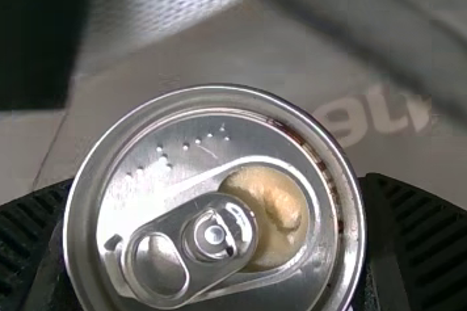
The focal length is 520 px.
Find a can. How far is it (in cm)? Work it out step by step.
Pixel: (215, 222)
Edge pixels: (82, 302), (351, 168)
Span in the image = √((351 - 82)² + (302 - 168)²) = 301 px
Actual span ≈ 5.3 cm
Depth = focal length × actual span / span in the image = 520 × 5.3 / 301 = 9.2 cm
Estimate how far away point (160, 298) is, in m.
0.089
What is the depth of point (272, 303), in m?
0.092
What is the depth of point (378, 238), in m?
0.093
